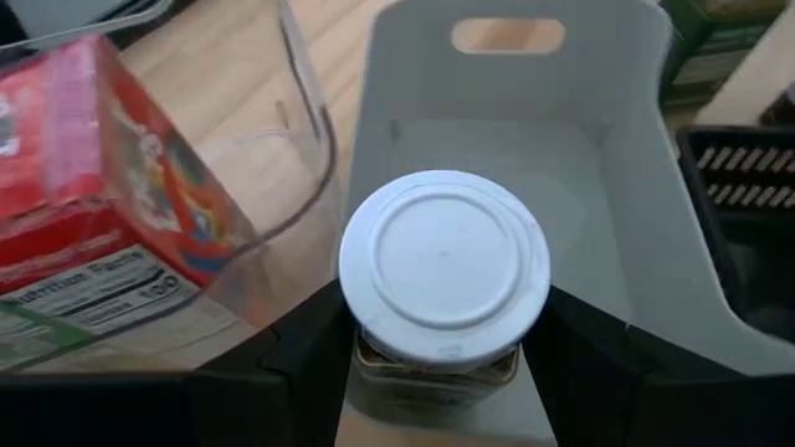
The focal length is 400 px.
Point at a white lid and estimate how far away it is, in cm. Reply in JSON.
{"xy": [445, 252], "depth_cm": 8.3}
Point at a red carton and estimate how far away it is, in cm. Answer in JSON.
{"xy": [126, 225], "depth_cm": 10.1}
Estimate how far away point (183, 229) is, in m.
0.13
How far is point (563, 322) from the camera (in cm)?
7.9
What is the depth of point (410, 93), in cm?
24.4
